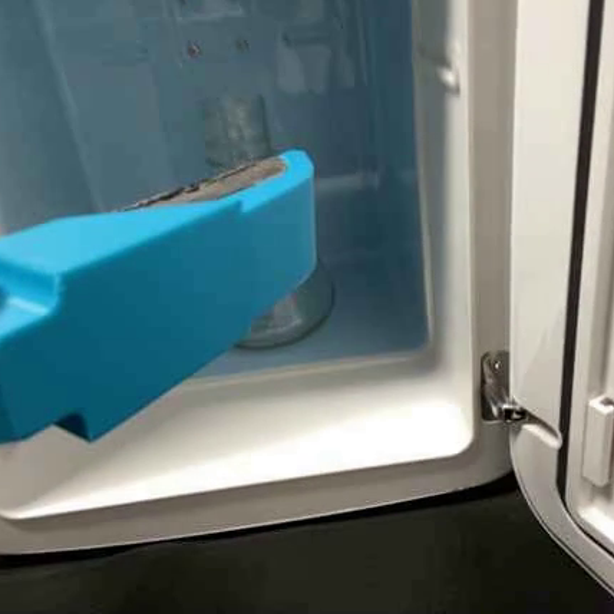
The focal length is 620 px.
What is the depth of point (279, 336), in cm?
37.5
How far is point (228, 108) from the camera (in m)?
0.404
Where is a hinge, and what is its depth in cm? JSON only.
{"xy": [501, 409], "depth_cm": 25.6}
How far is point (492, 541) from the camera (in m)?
0.266
